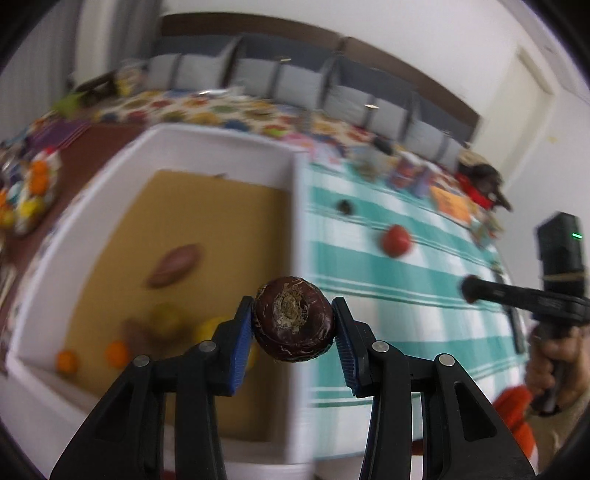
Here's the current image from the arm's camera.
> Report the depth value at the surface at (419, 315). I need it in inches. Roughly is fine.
14 inches.
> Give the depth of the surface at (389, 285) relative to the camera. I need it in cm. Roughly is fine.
39 centimeters.
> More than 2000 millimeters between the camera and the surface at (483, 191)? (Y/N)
N.
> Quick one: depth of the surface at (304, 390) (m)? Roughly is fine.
0.16 meters.
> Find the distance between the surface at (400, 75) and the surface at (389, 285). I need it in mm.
1482 millimeters.
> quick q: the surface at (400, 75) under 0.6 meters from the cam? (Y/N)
N.
